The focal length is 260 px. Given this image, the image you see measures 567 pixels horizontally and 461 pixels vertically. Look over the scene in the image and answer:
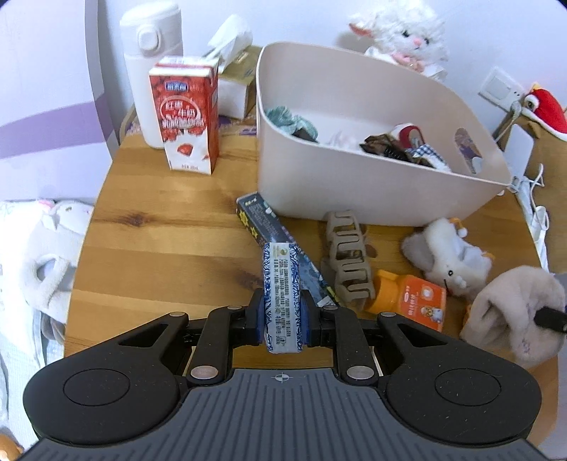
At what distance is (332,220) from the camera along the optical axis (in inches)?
9.54

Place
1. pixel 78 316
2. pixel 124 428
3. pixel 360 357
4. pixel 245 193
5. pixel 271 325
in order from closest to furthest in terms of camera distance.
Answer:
1. pixel 124 428
2. pixel 360 357
3. pixel 271 325
4. pixel 78 316
5. pixel 245 193

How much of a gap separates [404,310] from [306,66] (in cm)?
31.7

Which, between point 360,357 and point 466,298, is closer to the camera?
point 360,357

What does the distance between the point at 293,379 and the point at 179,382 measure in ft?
0.098

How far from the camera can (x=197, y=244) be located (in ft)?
0.818

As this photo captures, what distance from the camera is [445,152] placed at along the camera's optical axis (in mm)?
344

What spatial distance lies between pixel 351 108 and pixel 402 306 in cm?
29.7

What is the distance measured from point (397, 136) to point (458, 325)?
27.7cm

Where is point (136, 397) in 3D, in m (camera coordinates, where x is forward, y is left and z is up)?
(0.044, 0.034, -0.039)

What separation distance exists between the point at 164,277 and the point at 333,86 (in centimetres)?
32.9

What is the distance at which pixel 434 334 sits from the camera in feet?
0.238

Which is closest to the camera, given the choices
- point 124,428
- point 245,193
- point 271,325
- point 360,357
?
point 124,428

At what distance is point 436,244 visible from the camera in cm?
23.9

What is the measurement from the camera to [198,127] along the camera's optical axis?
9.55 inches

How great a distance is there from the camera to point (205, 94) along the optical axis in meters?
0.207

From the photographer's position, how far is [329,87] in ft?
1.081

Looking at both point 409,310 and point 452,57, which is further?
point 452,57

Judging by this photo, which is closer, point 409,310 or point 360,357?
point 360,357

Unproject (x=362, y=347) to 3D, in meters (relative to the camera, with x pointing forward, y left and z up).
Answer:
(0.071, -0.024, -0.035)

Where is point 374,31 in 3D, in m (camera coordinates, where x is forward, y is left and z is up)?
(0.310, -0.150, 0.322)

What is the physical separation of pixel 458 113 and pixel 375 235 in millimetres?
254

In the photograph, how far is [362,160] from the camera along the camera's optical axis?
0.184 meters
